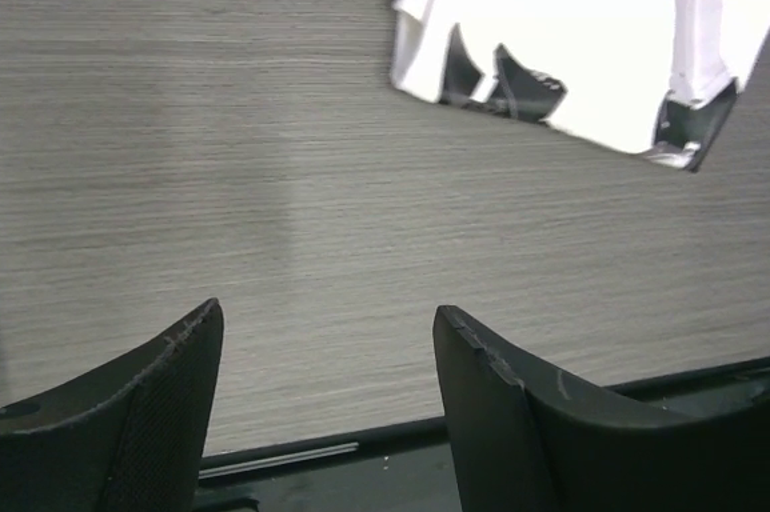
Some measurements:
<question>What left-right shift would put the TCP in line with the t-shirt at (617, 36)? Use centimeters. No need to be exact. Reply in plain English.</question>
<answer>The horizontal offset in the image from the tool tip to the t-shirt is 17 centimeters right.</answer>
